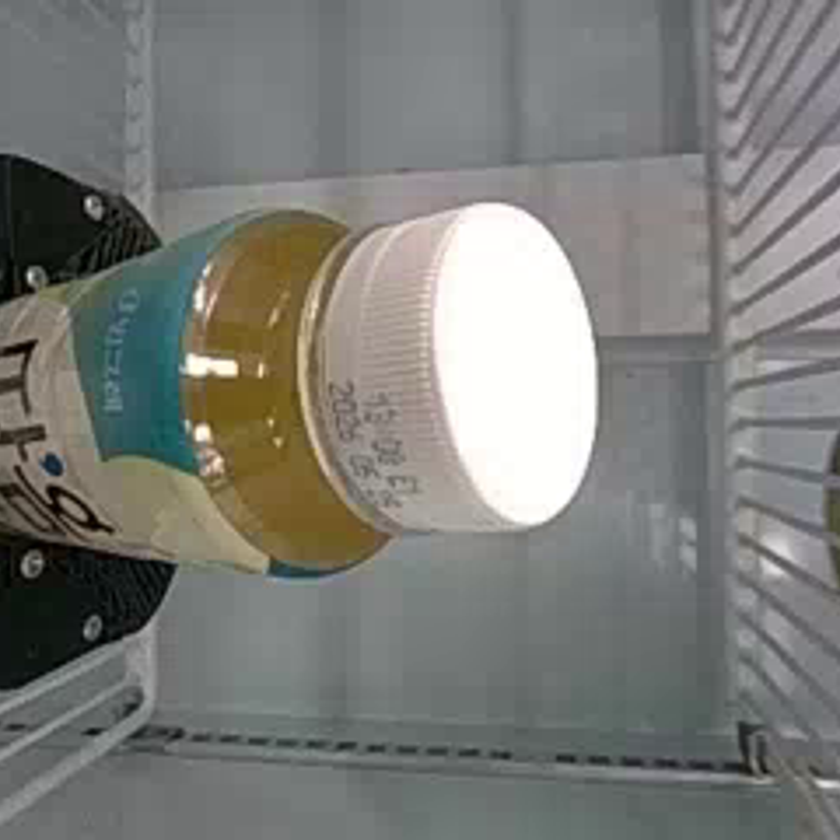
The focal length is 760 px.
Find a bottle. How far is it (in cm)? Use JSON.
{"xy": [271, 400], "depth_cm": 9.4}
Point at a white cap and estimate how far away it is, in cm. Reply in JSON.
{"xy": [456, 369], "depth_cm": 8.3}
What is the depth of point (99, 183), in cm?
38.0
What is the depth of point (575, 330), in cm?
10.2
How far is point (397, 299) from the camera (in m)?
0.08
